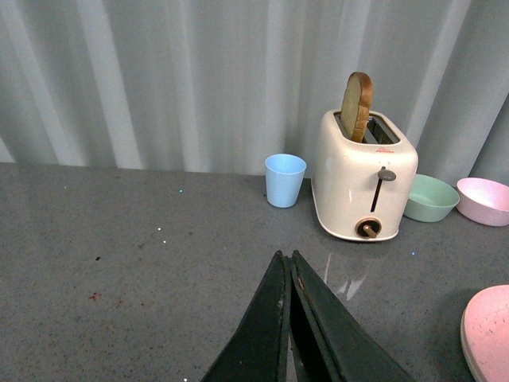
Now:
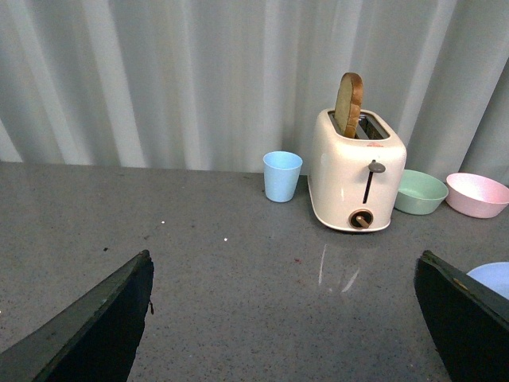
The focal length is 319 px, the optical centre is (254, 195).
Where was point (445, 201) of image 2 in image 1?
[456, 208]
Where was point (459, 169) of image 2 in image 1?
[470, 172]
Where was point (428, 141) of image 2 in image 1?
[437, 143]
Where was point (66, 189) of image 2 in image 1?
[59, 192]
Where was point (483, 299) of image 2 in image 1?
on the gripper
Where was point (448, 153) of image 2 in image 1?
[459, 157]
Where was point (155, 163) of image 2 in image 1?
[152, 165]
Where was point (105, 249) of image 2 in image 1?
[97, 258]
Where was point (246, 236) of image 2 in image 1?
[247, 245]
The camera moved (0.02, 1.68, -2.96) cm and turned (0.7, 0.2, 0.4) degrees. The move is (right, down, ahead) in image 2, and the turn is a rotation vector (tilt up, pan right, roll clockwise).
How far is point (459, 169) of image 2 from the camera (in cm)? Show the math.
In image 1: (470, 172)
Lens distortion: small
Corrected for the turn = (470, 172) rotated by (-0.7, -0.2, -0.4) degrees = (468, 174)
Parallax in x = 468 - 459 = 9 px, too small to triangulate
Depth ≈ 74.7 cm
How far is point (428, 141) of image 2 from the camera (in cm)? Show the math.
In image 1: (437, 143)
Lens distortion: small
Corrected for the turn = (437, 143) rotated by (-0.7, -0.2, -0.4) degrees = (435, 146)
Parallax in x = 435 - 428 = 7 px, too small to triangulate
Depth ≈ 71.7 cm
